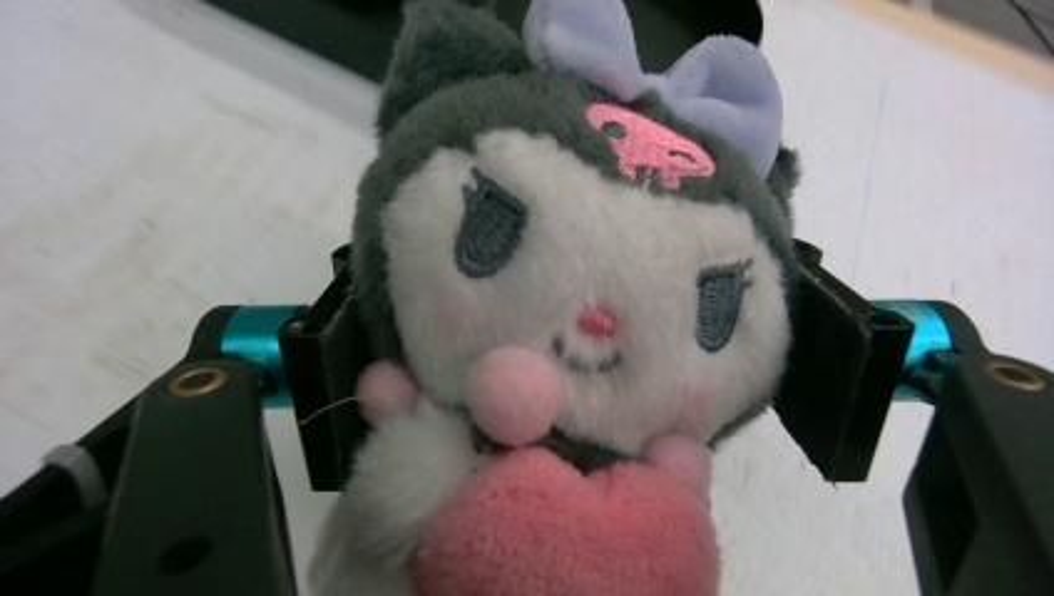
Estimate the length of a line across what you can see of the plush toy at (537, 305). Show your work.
Real span: about 6.7 cm
Opposite edges: (354, 283), (788, 337)
Span in the image = sqrt((788 - 354)^2 + (337 - 283)^2) = 437 px
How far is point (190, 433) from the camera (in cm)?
6.1
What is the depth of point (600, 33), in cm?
7.8
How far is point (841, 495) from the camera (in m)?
0.168
